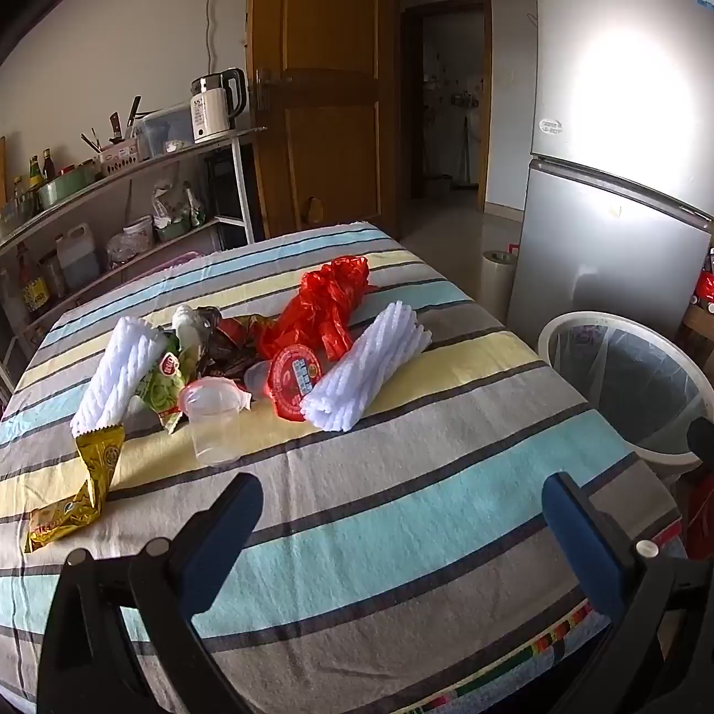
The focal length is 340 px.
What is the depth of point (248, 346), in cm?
22.8
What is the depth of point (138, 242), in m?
0.884
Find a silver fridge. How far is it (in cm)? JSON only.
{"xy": [580, 232], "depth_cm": 66.9}
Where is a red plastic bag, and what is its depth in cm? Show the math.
Pixel: (315, 318)
Edge pixels: (296, 294), (349, 333)
Size in the image = √((349 − 296)² + (333 − 294)²) = 66 px
Actual size ≈ 4.9 cm
Distance = focal length × actual size ÷ size in the image = 340 × 4.9 ÷ 66 = 25.2 cm
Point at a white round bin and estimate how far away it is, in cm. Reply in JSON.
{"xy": [645, 385], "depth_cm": 38.5}
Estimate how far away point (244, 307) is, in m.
0.315
